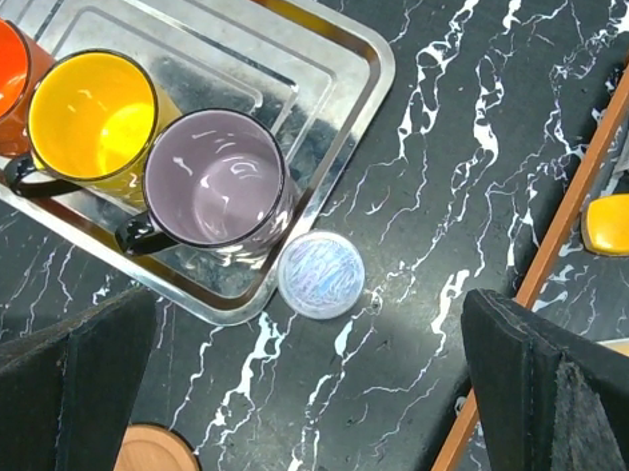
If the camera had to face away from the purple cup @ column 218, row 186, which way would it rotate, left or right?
right

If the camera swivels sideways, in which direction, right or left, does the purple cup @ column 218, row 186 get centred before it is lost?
left

